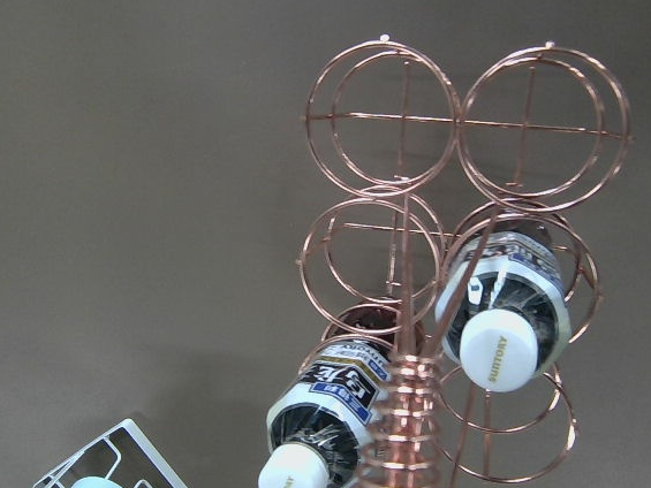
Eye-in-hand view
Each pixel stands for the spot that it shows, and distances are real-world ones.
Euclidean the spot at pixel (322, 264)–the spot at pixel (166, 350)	18 cm
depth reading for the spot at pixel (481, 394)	49 cm
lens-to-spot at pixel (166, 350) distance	52 cm
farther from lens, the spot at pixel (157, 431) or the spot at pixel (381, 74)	The spot at pixel (157, 431)
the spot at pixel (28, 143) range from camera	50 cm
